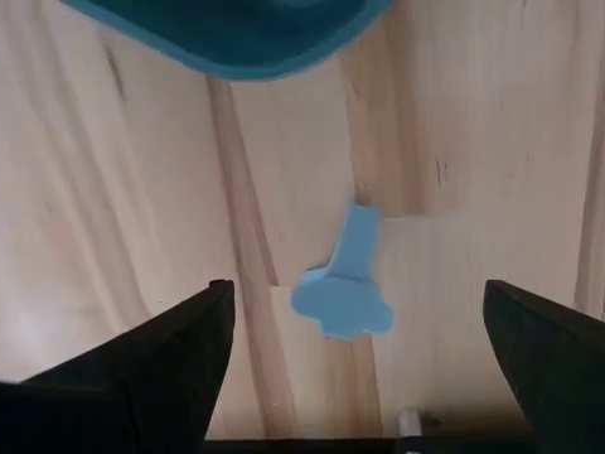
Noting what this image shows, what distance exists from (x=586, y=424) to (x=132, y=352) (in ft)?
0.260

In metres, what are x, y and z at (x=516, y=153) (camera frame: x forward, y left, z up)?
(0.157, -0.085, 0.029)

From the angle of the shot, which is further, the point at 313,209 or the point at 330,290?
the point at 313,209

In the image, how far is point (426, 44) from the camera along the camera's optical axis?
0.148m

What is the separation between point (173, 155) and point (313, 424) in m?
0.162

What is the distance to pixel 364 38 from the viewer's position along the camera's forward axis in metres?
0.151

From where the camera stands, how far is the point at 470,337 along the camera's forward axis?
19.1 centimetres

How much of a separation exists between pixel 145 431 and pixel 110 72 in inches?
6.02

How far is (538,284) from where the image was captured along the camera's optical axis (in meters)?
0.176

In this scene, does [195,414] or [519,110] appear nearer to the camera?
[195,414]

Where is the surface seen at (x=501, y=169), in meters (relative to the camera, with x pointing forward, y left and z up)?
(0.160, -0.080, 0.023)

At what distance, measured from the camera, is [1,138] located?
19.2 centimetres

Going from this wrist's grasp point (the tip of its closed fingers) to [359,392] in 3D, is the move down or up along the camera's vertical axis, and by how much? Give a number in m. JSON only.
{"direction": "down", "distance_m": 0.068}

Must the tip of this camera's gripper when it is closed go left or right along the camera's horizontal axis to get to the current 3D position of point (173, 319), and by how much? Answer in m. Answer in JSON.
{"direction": "left", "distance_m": 0.042}

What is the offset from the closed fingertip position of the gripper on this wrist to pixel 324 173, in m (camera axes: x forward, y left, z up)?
(0.064, 0.007, 0.043)

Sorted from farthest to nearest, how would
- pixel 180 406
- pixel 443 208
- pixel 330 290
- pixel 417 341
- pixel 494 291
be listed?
pixel 417 341 > pixel 443 208 > pixel 330 290 > pixel 494 291 > pixel 180 406

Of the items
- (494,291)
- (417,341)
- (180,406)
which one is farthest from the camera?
(417,341)

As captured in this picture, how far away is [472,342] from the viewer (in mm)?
192

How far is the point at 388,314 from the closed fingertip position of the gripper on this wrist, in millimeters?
43

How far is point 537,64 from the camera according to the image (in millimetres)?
144

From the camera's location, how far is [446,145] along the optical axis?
16.0 cm

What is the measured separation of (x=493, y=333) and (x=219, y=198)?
0.127m

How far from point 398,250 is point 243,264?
73mm

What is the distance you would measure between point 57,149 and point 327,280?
0.136m

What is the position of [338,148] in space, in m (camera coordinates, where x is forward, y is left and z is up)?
(0.168, -0.015, 0.032)

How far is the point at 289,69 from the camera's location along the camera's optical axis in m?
0.083

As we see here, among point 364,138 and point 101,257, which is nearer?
point 364,138
